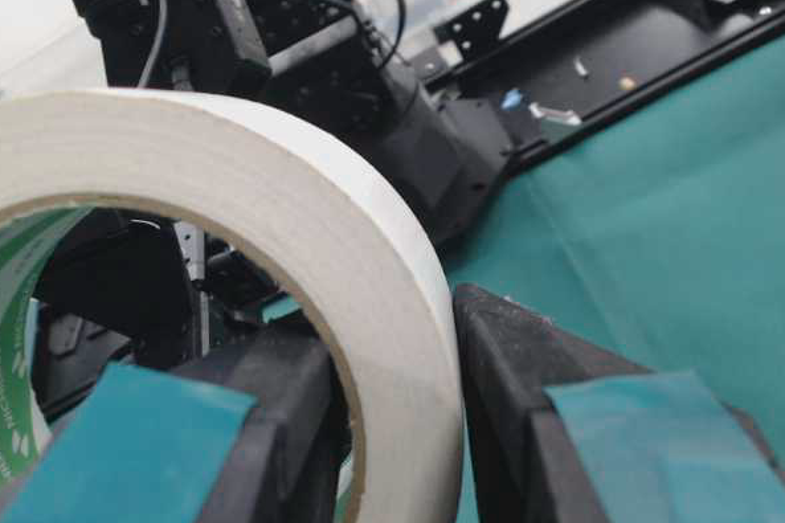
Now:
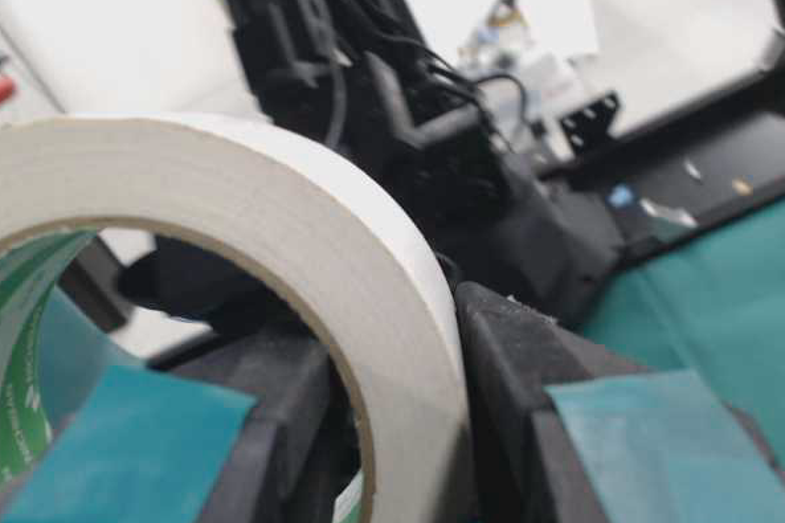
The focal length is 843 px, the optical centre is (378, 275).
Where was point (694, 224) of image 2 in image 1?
[581, 124]
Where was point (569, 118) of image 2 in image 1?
[457, 22]
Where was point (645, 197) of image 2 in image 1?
[533, 100]
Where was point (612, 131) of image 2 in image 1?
[498, 33]
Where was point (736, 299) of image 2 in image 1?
[624, 198]
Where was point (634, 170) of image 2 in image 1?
[522, 72]
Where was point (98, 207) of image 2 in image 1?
moved
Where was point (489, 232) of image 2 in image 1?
[375, 146]
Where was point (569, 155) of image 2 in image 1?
[458, 60]
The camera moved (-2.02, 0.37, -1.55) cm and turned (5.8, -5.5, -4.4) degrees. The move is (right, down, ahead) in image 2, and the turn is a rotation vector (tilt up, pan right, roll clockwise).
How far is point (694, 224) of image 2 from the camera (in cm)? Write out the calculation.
Same point in image 1: (581, 124)
Lens distortion: small
With the camera's turn undone = (581, 124) rotated by (-5.8, 5.5, 4.4) degrees = (674, 227)
Parallax in x = 674 − 694 = -20 px
Pixels from centre = 674 − 378 = 296 px
Depth = (focal length × move right − pixels from centre × move ahead) ÷ parallax = (843 × (-2.02) − 296 × (-1.55)) ÷ (-20) = (-1702.86 − (-458.8)) ÷ (-20) = -1244.06 ÷ (-20) = 62.2 cm
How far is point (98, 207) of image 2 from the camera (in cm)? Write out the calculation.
Same point in image 1: it moved, so can't triangulate
Estimated depth ≈ 11.1 cm
